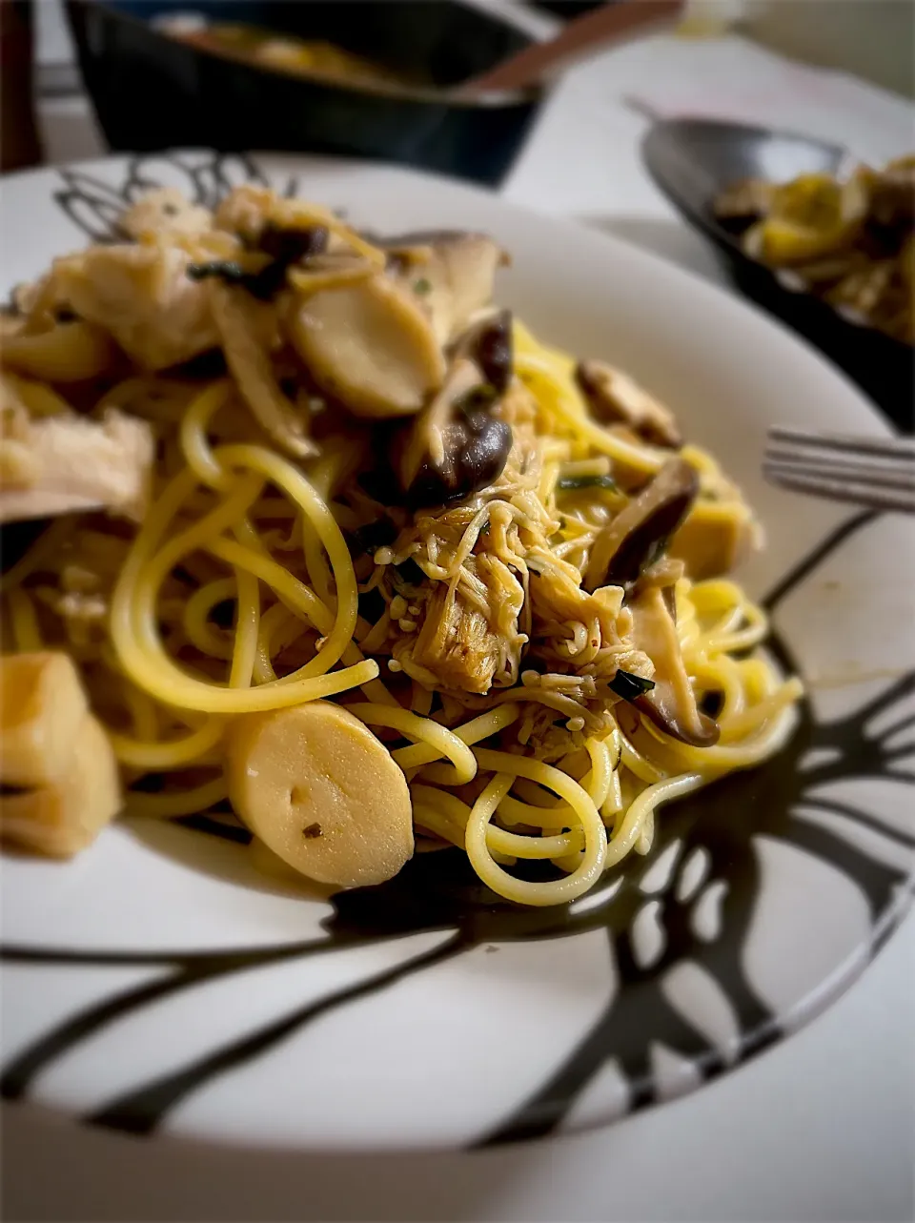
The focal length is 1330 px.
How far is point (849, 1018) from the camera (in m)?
0.203
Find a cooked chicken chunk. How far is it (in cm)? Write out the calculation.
Position in the image: (141, 299)
Edges: (57, 259), (218, 342)
Size in pixels = √((218 - 57)² + (342 - 259)²) = 181 px
Physical size ≈ 2.7 cm
Distance from the camera = focal length × physical size / size in pixels = 1330 × 2.7 / 181 = 19.8 cm
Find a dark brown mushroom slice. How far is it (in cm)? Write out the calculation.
Position in the image: (668, 674)
Edges: (642, 592), (691, 746)
Size in pixels = √((691 - 642)² + (746 - 592)²) = 162 px
Physical size ≈ 2.6 cm
Distance from the camera = focal length × physical size / size in pixels = 1330 × 2.6 / 162 = 21.3 cm
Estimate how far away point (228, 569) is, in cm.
21.4
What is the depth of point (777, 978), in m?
0.172
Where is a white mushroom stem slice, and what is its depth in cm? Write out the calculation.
Position in the image: (322, 794)
Edges: (241, 721), (400, 867)
Size in pixels = √((400 - 241)² + (867 - 721)²) = 216 px
Physical size ≈ 3.1 cm
Distance from the camera = focal length × physical size / size in pixels = 1330 × 3.1 / 216 = 19.1 cm
